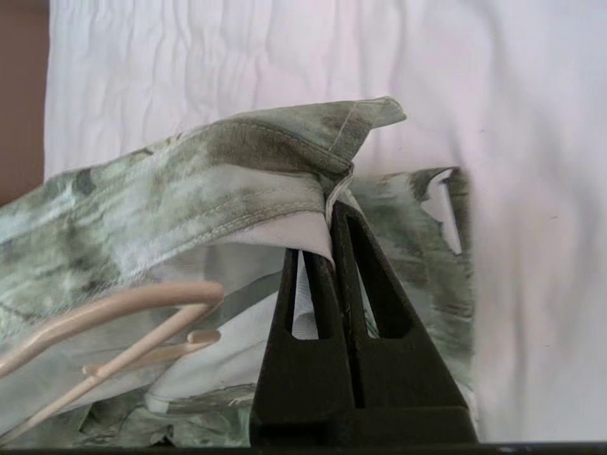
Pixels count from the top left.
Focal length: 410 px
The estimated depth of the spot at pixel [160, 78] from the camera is 44.5 centimeters.
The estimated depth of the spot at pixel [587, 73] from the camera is 17.1 centimeters.
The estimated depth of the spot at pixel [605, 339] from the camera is 16.1 centimeters.
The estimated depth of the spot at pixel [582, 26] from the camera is 17.2 centimeters.
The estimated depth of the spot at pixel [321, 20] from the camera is 27.9 centimeters.
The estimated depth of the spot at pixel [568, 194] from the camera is 17.6 centimeters.
